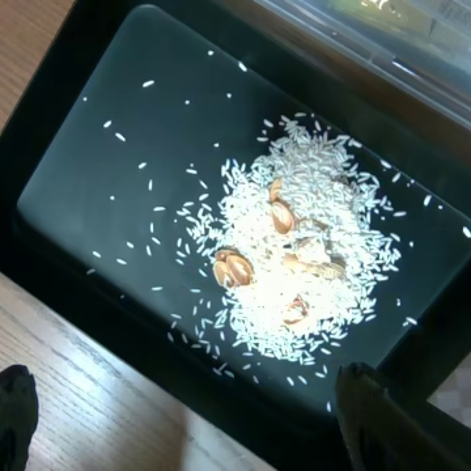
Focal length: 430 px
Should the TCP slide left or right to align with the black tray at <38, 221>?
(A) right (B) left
B
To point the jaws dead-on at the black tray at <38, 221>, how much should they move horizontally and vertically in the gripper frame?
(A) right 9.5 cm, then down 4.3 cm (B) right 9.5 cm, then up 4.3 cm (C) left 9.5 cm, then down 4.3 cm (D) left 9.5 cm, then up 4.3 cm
C
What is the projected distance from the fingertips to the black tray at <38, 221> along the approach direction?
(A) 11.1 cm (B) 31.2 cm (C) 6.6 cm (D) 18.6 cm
D
